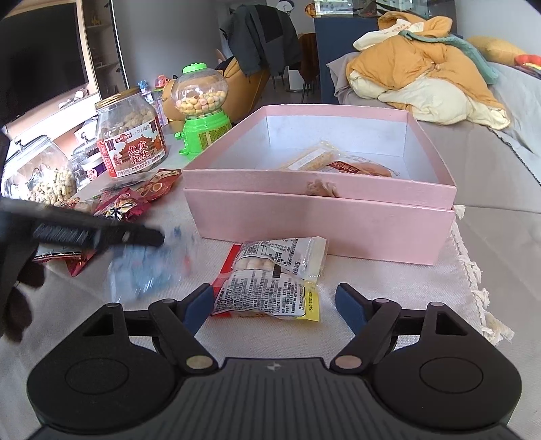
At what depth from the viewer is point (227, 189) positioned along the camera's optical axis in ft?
0.574

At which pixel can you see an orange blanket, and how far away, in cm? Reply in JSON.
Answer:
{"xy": [422, 67], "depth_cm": 67.4}

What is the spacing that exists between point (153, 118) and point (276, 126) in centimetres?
20.5

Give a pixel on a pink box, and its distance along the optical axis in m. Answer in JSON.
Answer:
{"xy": [324, 216], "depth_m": 0.161}

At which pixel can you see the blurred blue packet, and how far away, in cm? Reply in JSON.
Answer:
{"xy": [148, 270], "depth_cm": 18.7}

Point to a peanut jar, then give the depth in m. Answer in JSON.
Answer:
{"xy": [132, 138], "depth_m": 0.326}

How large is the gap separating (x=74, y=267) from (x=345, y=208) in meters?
0.255

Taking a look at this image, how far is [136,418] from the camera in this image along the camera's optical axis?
0.033 m

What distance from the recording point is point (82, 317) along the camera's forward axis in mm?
155

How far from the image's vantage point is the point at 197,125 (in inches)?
13.13

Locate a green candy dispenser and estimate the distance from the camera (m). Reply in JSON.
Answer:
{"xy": [203, 111], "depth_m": 0.322}

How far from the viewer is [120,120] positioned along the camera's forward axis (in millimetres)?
311

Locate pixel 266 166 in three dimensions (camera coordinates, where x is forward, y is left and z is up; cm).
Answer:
(30.7, 0.9, 7.6)

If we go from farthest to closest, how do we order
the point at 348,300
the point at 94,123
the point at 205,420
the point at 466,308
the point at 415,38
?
1. the point at 94,123
2. the point at 415,38
3. the point at 466,308
4. the point at 348,300
5. the point at 205,420

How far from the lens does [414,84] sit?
654 mm

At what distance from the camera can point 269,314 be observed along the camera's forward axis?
5.43 inches

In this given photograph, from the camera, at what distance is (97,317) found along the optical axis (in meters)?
0.069

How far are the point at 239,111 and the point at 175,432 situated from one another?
5.896 feet

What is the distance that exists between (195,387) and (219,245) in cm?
16.6

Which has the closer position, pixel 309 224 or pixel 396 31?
pixel 309 224

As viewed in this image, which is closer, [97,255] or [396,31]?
[97,255]

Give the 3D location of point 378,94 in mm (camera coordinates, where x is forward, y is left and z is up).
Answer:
(856, -425, 537)
